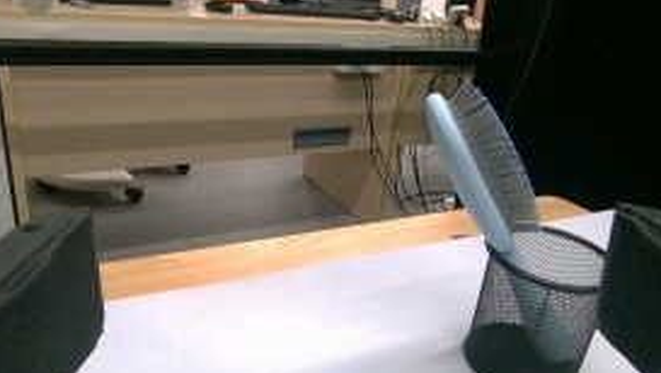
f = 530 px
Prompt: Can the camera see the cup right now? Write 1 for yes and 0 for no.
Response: 1

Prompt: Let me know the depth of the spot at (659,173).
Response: ~1.43 meters

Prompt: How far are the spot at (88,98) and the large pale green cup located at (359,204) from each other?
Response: no large pale green cup in view

